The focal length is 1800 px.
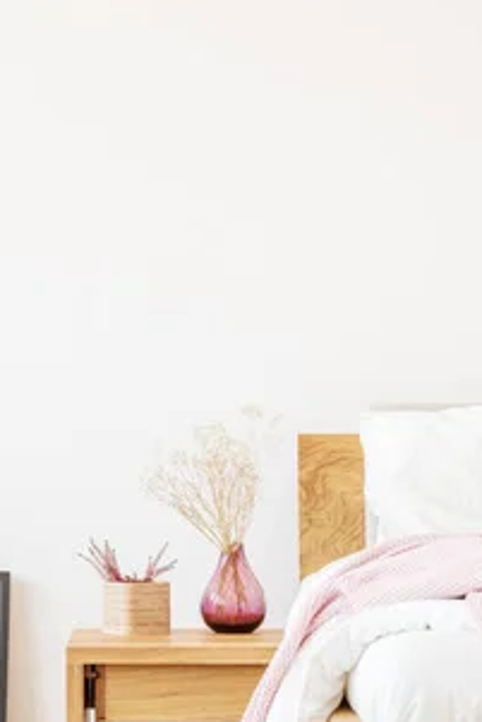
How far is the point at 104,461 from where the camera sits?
189 inches

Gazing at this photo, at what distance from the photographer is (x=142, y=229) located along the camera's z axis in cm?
485

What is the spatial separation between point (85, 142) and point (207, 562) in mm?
1176

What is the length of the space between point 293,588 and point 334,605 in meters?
1.57

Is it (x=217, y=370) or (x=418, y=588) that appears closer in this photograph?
(x=418, y=588)

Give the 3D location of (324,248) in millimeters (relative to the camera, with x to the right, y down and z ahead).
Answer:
(225, -302, 4871)

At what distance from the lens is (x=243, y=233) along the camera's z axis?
487 cm

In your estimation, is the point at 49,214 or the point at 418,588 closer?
the point at 418,588

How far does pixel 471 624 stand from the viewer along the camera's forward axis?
9.35 feet

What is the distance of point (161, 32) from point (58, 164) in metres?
0.45

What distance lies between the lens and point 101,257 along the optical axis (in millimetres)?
4841

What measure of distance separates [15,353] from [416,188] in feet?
3.83

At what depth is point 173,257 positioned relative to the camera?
4.85 metres

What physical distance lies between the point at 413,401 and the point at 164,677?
1.30m

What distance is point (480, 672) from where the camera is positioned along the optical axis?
9.08 ft

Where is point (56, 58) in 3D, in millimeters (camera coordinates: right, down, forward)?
(-499, -816, 4883)

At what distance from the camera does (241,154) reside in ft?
16.0

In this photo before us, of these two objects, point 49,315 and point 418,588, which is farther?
point 49,315

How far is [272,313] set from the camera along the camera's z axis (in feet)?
15.9

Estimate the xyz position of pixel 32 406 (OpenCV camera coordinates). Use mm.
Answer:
(-558, 121, 4793)

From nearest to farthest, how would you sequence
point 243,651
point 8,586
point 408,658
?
point 408,658 < point 243,651 < point 8,586

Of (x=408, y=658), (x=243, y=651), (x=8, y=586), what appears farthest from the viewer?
(x=8, y=586)

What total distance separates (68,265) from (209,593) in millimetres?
1106
